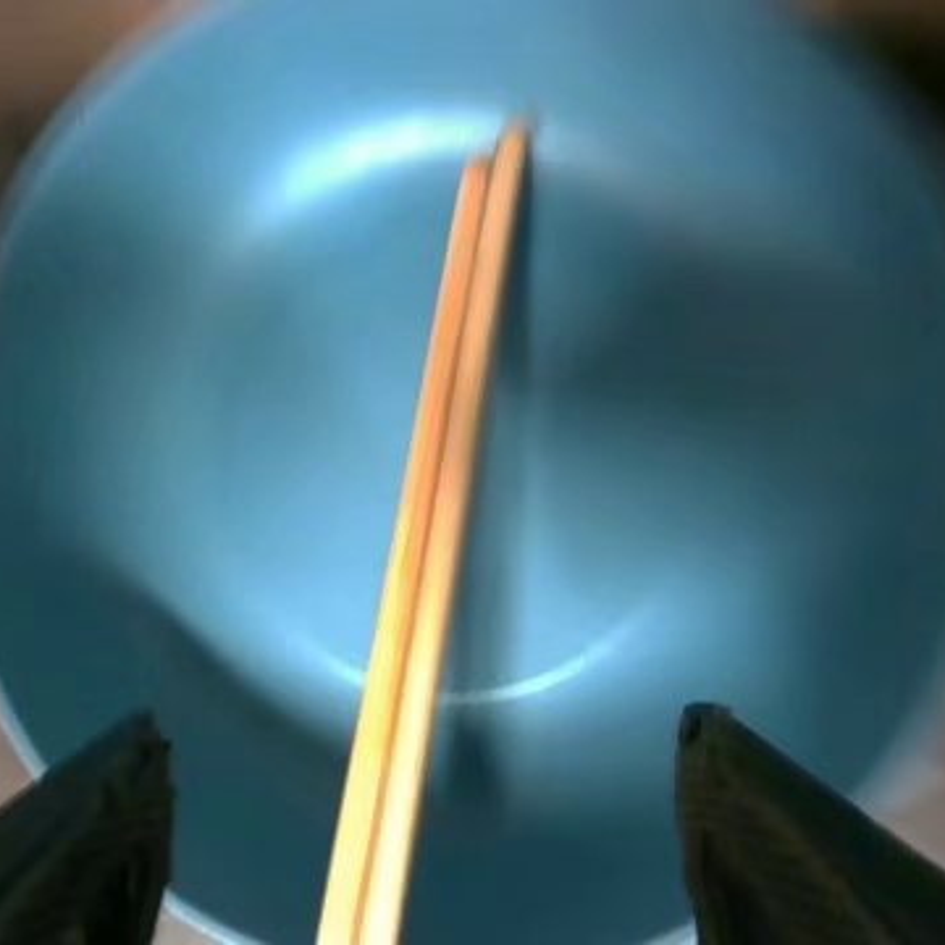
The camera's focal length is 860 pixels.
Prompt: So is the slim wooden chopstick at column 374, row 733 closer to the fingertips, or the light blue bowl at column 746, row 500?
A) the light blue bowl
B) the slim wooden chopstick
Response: B) the slim wooden chopstick

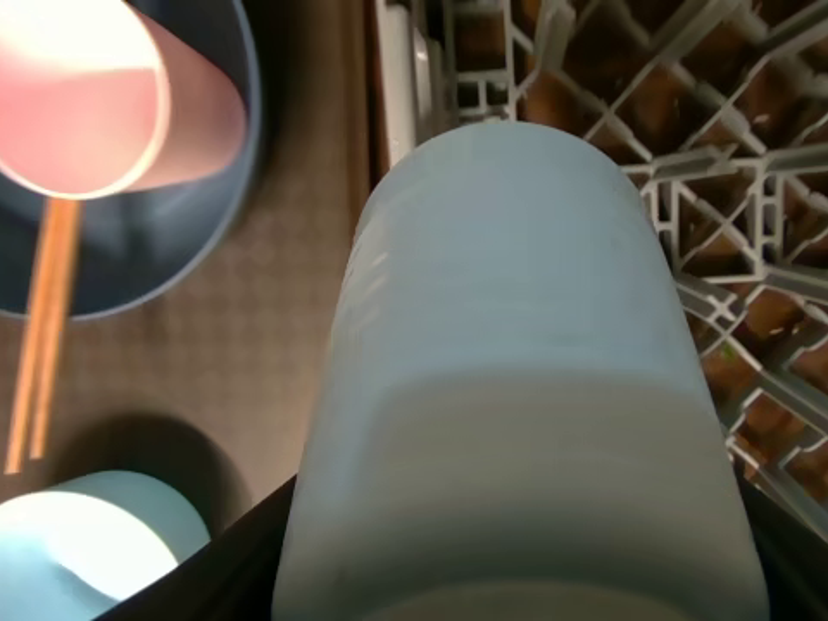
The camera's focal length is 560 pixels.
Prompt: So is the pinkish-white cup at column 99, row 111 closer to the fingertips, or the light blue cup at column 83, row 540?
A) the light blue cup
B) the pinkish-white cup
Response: B) the pinkish-white cup

